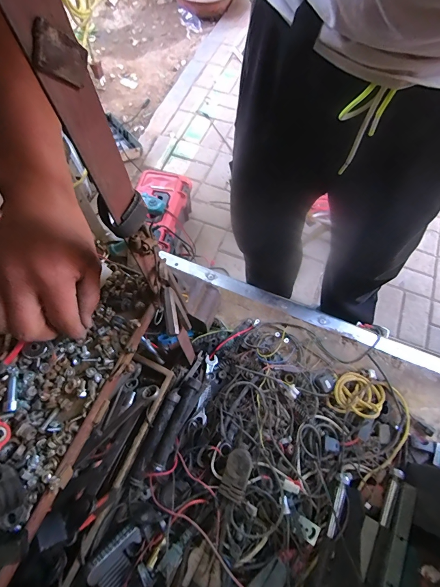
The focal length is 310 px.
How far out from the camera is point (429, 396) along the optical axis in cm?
69.9

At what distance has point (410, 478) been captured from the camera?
1.932ft

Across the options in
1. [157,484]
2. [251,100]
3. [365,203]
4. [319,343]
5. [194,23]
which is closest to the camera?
[251,100]

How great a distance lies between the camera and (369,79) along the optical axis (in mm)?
357

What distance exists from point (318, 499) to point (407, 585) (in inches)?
6.81

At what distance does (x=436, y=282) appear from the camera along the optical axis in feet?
3.728

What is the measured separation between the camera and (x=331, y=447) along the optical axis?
0.617 m

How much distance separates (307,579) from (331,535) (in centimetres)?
8.1

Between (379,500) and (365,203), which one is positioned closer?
(365,203)

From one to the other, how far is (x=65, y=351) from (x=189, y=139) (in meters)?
1.309

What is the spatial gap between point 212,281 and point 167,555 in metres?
0.549

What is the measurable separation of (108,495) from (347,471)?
17.62 inches

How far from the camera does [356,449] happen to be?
2.054ft

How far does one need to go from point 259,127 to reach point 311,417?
55.7cm

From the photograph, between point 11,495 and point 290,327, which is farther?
point 290,327

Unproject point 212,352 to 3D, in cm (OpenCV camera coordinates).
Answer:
(-1.8, 13.3, 69.8)

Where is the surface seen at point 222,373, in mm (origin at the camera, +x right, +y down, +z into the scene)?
(5, 176, 681)

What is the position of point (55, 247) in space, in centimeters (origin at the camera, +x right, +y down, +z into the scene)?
(-12.3, -3.4, 23.1)

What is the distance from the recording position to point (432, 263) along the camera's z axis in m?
1.151

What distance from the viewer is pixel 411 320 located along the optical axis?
1.073m

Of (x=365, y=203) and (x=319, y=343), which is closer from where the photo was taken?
(x=365, y=203)

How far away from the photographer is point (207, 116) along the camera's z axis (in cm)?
146.1

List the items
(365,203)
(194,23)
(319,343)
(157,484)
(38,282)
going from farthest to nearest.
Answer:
1. (194,23)
2. (319,343)
3. (157,484)
4. (365,203)
5. (38,282)
